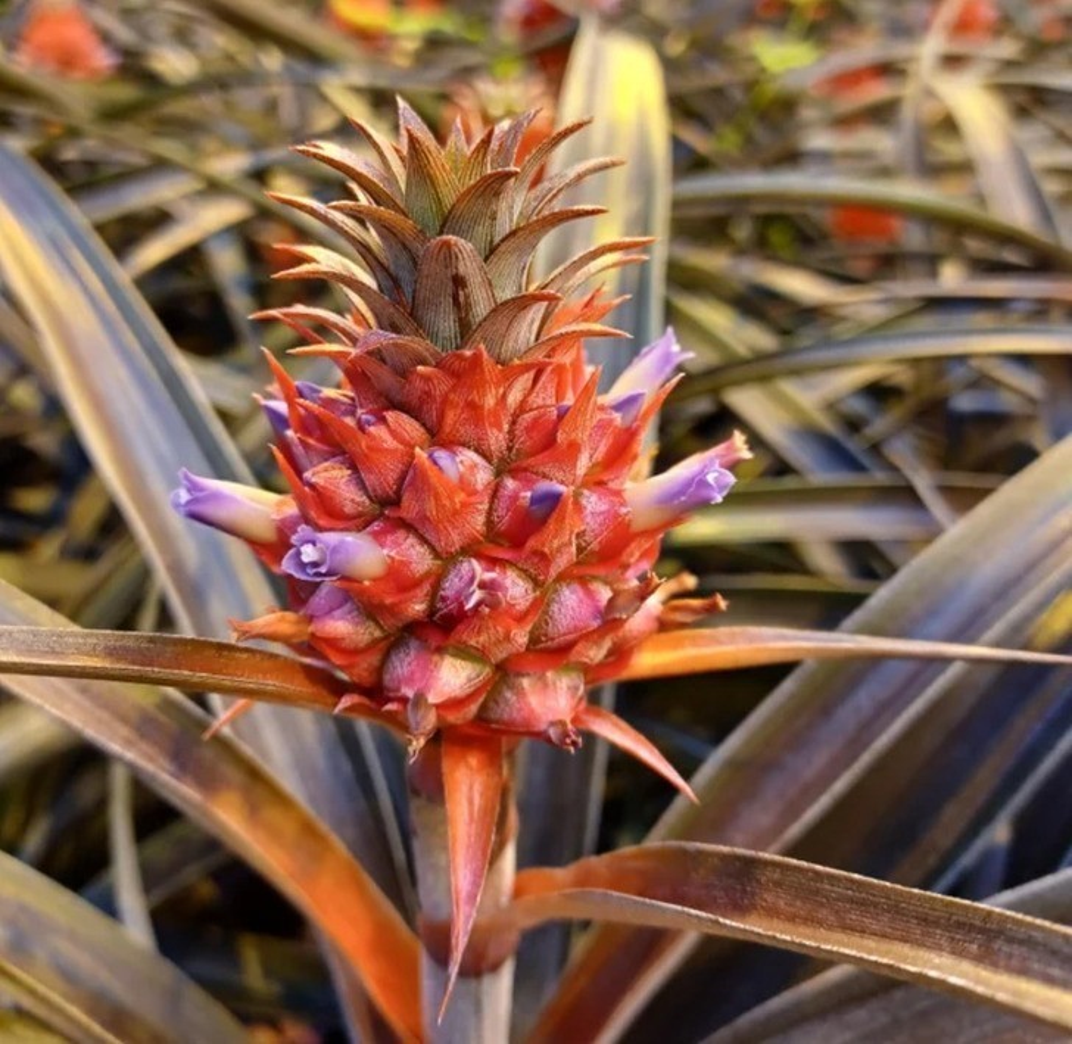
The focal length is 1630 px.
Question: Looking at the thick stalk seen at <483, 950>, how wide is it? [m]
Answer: Maybe 0.014 m.

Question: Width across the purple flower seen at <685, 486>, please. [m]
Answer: It's about 0.007 m across.

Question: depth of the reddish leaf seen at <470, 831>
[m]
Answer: 0.220 m, roughly.

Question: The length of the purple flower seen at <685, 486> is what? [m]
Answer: 0.020 m or so.

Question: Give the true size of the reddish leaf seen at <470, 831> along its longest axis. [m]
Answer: About 0.038 m, I think.

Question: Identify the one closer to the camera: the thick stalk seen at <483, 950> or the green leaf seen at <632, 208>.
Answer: The thick stalk is the nearer one.

